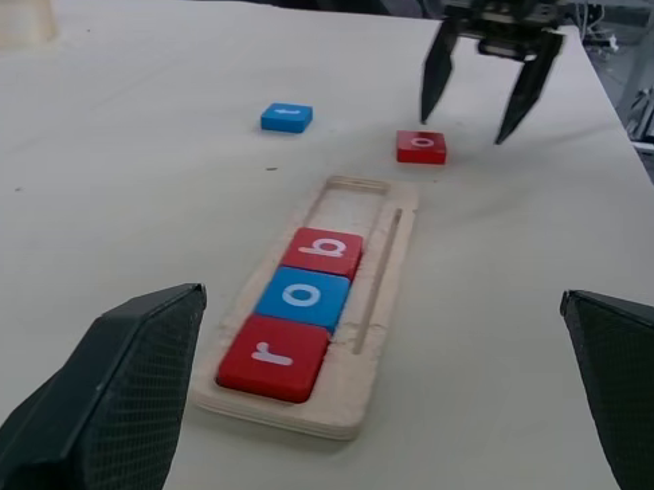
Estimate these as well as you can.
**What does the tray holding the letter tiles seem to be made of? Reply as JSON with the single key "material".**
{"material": "wood"}

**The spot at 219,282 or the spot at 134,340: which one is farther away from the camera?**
the spot at 219,282

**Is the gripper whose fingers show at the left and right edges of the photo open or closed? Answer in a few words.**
Open

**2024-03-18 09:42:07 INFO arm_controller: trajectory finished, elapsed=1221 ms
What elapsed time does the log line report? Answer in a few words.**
1221 ms

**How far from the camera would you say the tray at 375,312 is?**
~0.197 meters

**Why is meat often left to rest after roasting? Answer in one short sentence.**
Resting helps the meat keep more of its juices when it is cut.

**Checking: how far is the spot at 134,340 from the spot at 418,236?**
~0.195 meters

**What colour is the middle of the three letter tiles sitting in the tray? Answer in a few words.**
Blue

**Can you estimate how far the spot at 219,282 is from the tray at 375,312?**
~0.068 meters

